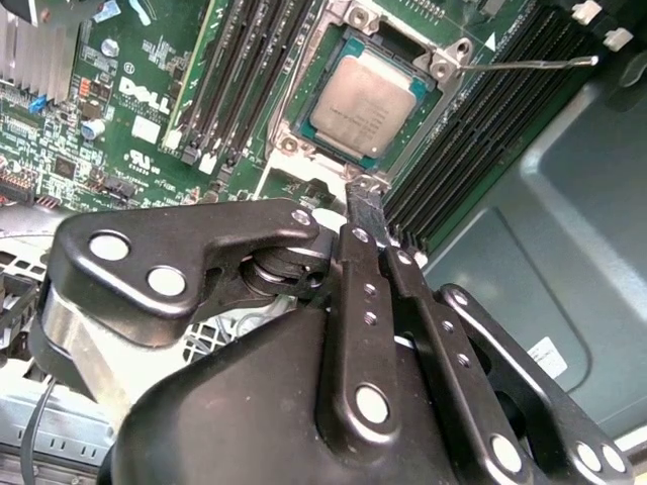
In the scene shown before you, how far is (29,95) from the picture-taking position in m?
0.203

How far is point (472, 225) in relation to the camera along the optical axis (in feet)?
0.777

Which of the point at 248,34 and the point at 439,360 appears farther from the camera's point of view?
the point at 248,34

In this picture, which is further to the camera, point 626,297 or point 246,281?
point 626,297

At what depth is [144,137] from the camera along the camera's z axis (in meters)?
0.217

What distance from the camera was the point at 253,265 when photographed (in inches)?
4.31

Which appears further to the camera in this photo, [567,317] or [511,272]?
[511,272]

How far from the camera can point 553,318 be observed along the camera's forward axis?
0.162 m

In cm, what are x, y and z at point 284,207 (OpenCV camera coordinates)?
(-1.1, -0.9, 11.6)

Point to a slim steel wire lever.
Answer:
(535, 64)

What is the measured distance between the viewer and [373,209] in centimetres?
15.3

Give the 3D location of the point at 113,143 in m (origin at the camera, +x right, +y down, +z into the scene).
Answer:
(-0.115, -0.053, 0.219)

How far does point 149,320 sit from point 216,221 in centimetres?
3.3

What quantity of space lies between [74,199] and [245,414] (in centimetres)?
23.5

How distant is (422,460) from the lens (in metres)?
0.067

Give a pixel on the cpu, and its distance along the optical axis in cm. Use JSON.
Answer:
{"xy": [365, 104], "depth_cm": 19.6}

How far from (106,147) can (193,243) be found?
0.174 m

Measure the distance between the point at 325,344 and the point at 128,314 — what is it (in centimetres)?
3.6

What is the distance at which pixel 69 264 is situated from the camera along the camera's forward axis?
65 millimetres
